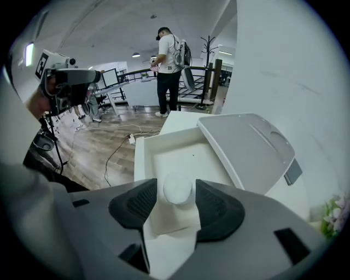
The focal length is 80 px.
Q1. Can you tell me whether the point at [145, 113] or the point at [213, 120] is closer to the camera?
a: the point at [145, 113]
b: the point at [213, 120]
A1. b

Q2. I want to know how far the point at [112, 85] is from the camera.
a: 787 mm
b: 1709 mm
c: 167 mm
d: 362 mm
A2. b

Q3. Could you estimate how far the shallow white drawer seen at [180, 155] is from the camera?
a: 135 mm
b: 205 mm
c: 89 mm
d: 58 mm
A3. b

Q4. Could you estimate how far the point at [175, 149] is from the camera?
a: 130 mm
b: 217 mm
A4. b

Q5. Distance, the shallow white drawer seen at [180, 155] to the point at [112, 85]?
a: 2805 mm
b: 3939 mm
c: 5529 mm
A5. a

Q6. The point at [158, 131] or the point at [184, 95], farther from camera?
a: the point at [184, 95]
b: the point at [158, 131]
A6. a

Q7. What's the depth to the point at [139, 154]?
a: 105 mm
b: 222 mm
c: 153 mm
A7. c

Q8. Work out how far the point at [139, 154] is from the point at [175, 149].
a: 55 mm
b: 93 mm
A8. b

